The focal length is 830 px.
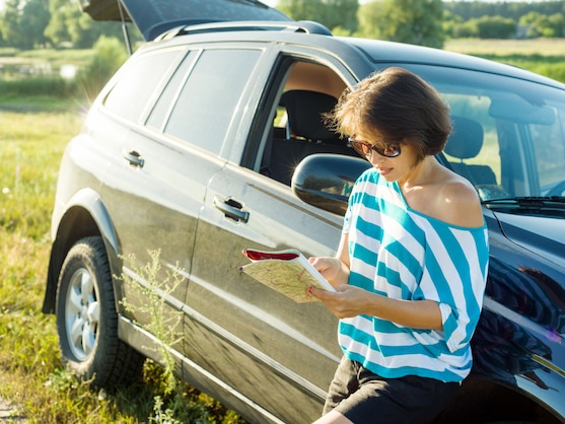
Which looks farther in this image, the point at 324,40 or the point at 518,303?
the point at 324,40

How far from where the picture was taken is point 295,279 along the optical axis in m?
2.07

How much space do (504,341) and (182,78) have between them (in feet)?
7.80

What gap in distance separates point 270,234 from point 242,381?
23.4 inches

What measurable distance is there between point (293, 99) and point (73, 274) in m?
1.49

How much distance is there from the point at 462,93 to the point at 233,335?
1.27 meters

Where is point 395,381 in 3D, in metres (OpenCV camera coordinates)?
(0.29, 0.44, 2.15)

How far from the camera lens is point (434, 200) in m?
2.10

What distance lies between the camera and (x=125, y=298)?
3778 mm

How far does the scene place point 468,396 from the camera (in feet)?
7.69

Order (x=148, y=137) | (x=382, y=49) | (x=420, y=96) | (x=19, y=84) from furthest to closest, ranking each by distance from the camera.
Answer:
(x=19, y=84), (x=148, y=137), (x=382, y=49), (x=420, y=96)

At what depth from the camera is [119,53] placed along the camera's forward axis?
78788mm

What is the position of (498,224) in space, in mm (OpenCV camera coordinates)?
(632, 37, 2415)

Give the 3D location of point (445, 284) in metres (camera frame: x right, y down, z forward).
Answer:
(0.41, 0.18, 2.06)

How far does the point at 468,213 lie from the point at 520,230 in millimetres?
408

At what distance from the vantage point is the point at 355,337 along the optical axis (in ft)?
7.51

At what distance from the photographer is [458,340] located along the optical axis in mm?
2092

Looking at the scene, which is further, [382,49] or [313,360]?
[382,49]

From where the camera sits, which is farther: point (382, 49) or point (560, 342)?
point (382, 49)

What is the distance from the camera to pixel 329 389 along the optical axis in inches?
102

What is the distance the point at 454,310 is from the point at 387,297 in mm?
169

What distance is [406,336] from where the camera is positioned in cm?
216

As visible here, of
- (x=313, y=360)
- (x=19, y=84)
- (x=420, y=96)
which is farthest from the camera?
(x=19, y=84)
